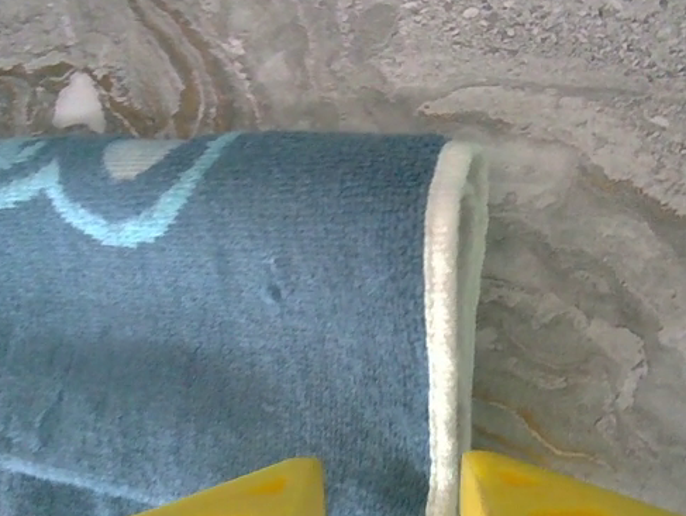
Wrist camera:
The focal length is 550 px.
<question>How far from the camera would you say the surface at (209, 68) is? Tell me briefly.</question>
<answer>Looks like 155 mm.</answer>
<question>Is the gap between the camera and the surface at (285, 429) smaller than 300 mm? Write 1 for yes and 0 for no.</question>
<answer>1</answer>
<question>Tell me the distance between the camera and the surface at (586, 310). Tell me briefly.</question>
<answer>About 114 mm.</answer>
<question>I need to know if the surface at (605, 47) is closer than 300 mm to the camera. Write 1 for yes and 0 for no.</question>
<answer>1</answer>
<question>Is the camera closer to the surface at (11, 374) than to the surface at (259, 450)? Write 1 for yes and 0 for no.</question>
<answer>0</answer>
<question>Work out how far the surface at (499, 396) is from the camera's viewpoint. Tell me briefly.</question>
<answer>Looks like 122 mm.</answer>
<question>Estimate the distance that separates the surface at (285, 429) and the surface at (499, 396). Tell me briefly.</question>
<answer>About 48 mm, straight-line.</answer>
